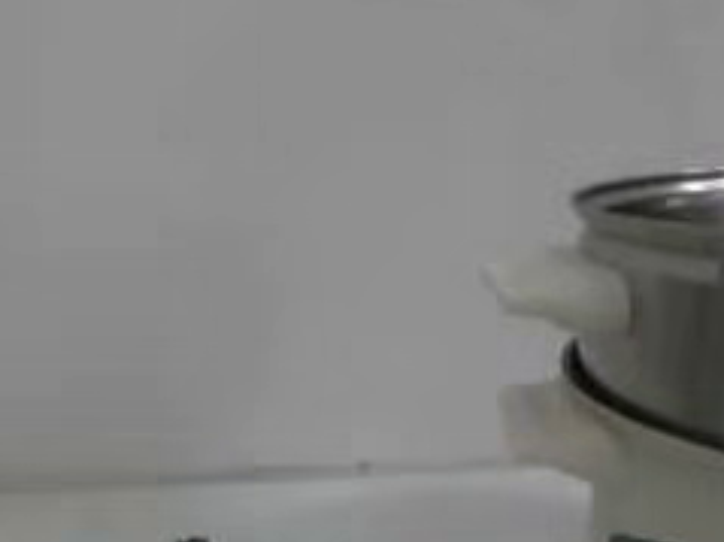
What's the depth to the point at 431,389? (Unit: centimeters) 69.1
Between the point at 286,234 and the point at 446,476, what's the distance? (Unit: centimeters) 20.0
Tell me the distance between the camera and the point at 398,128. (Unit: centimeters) 66.0
